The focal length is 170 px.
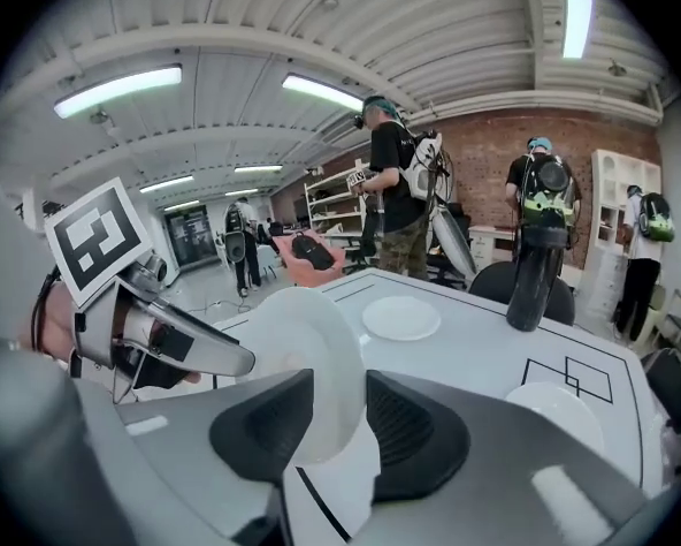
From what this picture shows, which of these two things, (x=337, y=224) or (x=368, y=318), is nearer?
(x=368, y=318)

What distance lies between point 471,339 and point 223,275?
485.9 cm

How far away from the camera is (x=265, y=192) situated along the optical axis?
5560 mm

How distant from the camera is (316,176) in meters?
3.99

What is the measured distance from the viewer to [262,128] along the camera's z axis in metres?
2.41

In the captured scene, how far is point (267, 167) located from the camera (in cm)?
364.5

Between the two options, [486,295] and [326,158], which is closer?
[486,295]

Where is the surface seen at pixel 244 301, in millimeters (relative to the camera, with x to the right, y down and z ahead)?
(-1480, 422, 2451)

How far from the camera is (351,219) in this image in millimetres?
3900

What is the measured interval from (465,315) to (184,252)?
710.6cm

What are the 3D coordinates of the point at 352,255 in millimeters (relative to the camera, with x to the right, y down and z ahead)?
(189, -280, 2709)

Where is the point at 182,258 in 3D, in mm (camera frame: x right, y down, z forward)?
(-5360, -559, 4702)

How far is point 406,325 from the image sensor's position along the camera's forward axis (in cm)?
30.5

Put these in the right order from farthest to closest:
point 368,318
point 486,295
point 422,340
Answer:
1. point 486,295
2. point 368,318
3. point 422,340

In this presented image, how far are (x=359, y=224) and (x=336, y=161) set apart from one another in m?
1.73

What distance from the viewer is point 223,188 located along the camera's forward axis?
468.0 cm

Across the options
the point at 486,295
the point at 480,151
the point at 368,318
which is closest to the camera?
the point at 368,318

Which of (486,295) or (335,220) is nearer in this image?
(486,295)

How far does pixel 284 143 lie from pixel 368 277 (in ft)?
13.68

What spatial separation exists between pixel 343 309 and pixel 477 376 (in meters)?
0.29

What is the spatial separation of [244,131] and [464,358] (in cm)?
371.6

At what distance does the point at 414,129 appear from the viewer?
239.4 centimetres

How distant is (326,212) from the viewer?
428.8 centimetres
